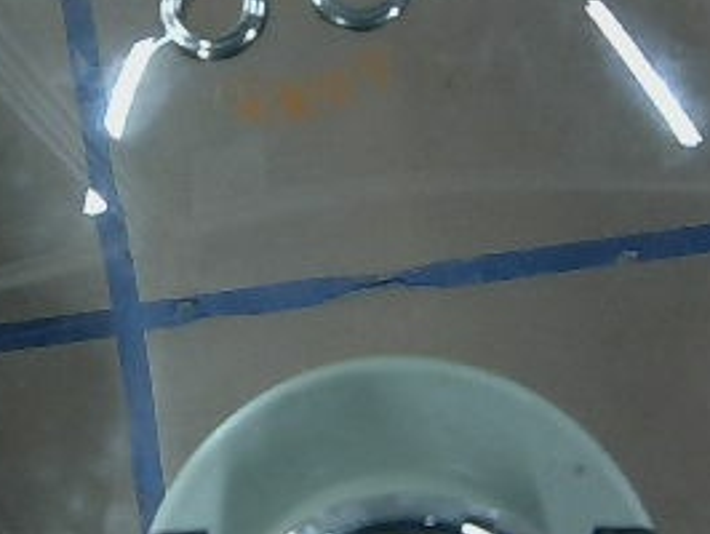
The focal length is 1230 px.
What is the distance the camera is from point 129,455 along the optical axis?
42.3 cm

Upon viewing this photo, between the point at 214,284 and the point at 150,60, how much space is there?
0.187 m

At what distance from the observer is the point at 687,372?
1.437 feet

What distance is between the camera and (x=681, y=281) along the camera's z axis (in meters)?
0.433

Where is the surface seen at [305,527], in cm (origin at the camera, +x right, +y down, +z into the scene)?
(-0.6, 2.9, 14.2)

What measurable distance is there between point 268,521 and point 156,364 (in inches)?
11.64

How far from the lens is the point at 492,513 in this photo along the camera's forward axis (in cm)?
14.1

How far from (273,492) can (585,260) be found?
11.61 inches

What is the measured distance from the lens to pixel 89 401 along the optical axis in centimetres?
42.1

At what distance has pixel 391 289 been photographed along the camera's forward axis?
43.4 cm

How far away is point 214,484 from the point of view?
0.157 m

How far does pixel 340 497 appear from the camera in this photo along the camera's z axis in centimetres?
14.6

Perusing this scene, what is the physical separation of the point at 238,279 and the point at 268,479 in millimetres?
280

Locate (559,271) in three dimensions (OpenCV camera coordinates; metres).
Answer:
(0.071, 0.001, 0.433)

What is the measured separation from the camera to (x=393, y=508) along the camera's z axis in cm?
14.2

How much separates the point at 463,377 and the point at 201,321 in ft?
0.932

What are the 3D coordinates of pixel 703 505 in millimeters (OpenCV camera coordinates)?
(121, 83, 444)
